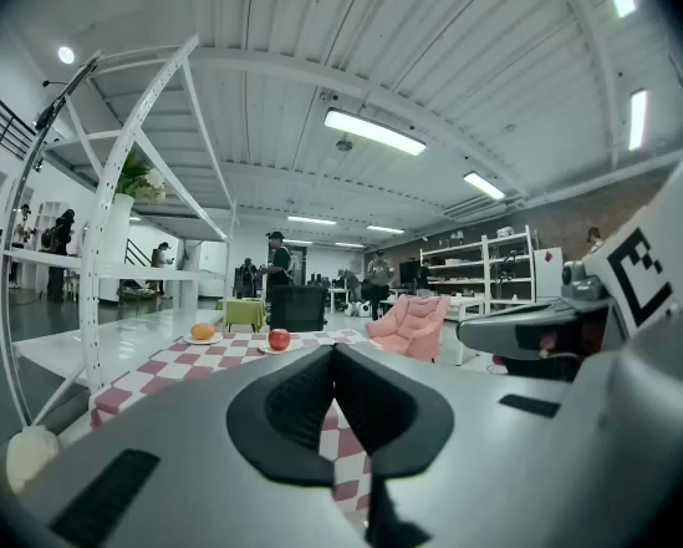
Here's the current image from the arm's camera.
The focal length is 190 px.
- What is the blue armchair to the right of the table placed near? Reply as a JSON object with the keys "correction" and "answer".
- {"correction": "The armchair is pink, not blue.", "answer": "It is near white shelving."}
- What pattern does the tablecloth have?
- The tablecloth has a checkered pattern.
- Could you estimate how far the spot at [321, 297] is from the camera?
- 1.57 m
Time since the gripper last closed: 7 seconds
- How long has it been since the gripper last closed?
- 7 seconds
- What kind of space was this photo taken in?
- A large indoor workshop-like room
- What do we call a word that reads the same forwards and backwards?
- A word that reads the same in both directions is called a palindrome.
